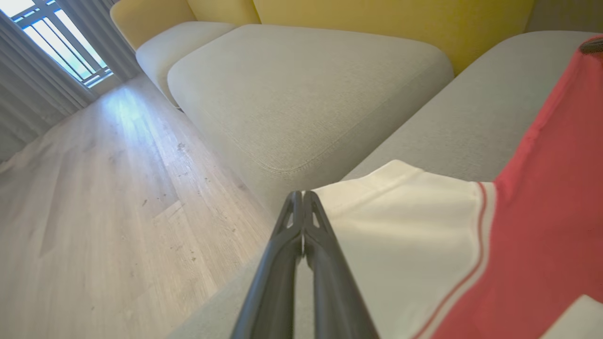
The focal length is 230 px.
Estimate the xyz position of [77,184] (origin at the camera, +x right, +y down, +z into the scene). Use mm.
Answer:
(-1378, 31, 1361)

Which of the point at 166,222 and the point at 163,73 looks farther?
the point at 163,73

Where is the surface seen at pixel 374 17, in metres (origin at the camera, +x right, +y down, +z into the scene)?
(0.221, -0.491, 0.684)

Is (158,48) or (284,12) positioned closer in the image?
(284,12)

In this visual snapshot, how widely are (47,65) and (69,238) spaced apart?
2359mm

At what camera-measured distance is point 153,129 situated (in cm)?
152.7

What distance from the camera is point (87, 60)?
7.860ft

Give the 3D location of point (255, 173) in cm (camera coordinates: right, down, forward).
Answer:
(-10.0, -1.3, 49.9)

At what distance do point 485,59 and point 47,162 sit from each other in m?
2.783

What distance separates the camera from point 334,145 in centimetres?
44.3

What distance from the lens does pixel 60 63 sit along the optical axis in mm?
2271

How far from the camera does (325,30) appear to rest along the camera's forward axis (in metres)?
0.778

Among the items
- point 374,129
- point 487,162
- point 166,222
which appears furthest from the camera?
point 166,222

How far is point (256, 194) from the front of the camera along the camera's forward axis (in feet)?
1.776

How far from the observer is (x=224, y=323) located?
0.256 metres

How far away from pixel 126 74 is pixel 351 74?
10.297 ft

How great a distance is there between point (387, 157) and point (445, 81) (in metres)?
0.347

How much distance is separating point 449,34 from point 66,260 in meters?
1.618

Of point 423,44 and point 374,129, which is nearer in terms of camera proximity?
point 374,129

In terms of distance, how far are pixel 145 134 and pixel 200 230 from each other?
3.481 ft

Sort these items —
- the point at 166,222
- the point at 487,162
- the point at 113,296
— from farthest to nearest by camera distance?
1. the point at 166,222
2. the point at 113,296
3. the point at 487,162

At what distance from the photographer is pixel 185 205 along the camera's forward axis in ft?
3.133

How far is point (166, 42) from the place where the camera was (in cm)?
141.7
